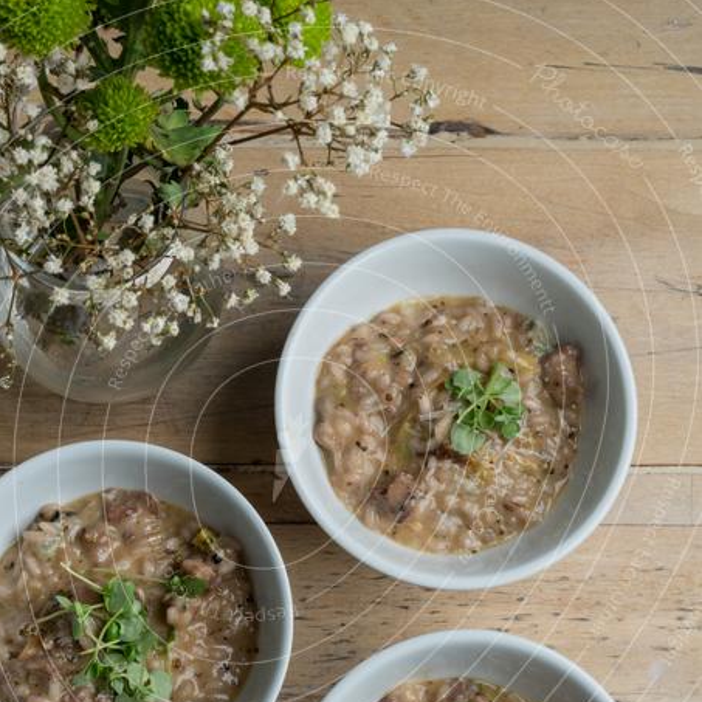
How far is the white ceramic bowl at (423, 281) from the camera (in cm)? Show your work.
Edge pixels: (273, 410), (638, 410)
Actual size ≈ 15.7 cm
Size in pixels = 638 - 273 = 365 px
Focal length ≈ 2160 px
Depth = focal length * actual size / size in pixels = 2160 * 15.7 / 365 = 92.9 cm
